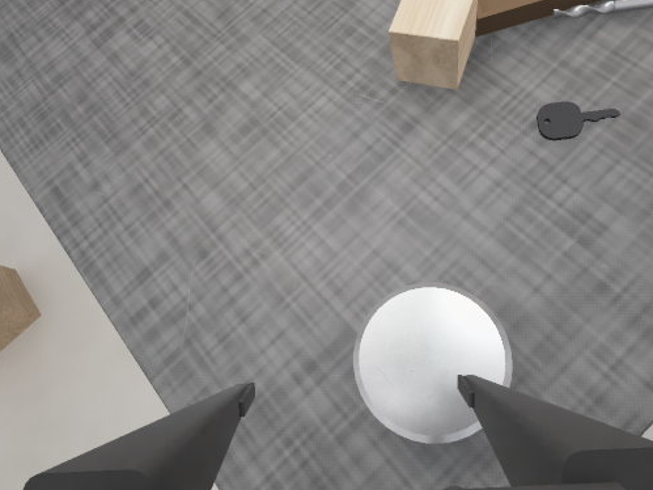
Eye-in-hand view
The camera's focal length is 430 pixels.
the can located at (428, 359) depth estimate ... 0.223 meters
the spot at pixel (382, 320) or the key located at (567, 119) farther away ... the key located at (567, 119)
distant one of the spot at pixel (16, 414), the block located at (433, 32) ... the spot at pixel (16, 414)
